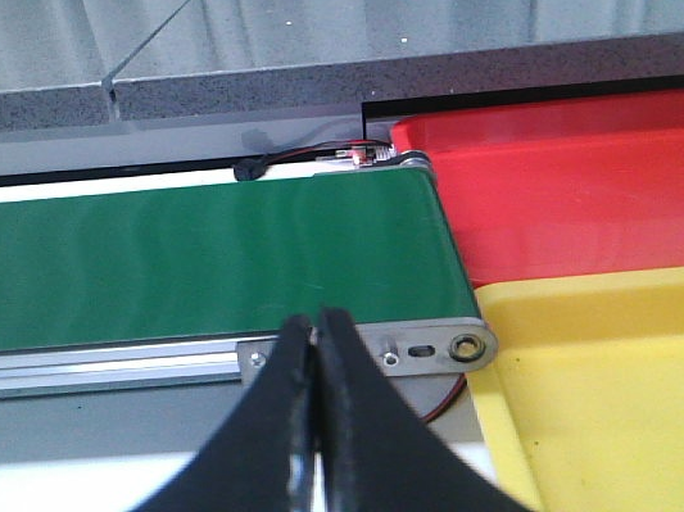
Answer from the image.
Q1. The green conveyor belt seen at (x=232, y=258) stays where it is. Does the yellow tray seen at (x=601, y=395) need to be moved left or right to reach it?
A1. Left

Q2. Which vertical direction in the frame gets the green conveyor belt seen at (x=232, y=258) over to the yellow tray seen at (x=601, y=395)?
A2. Down

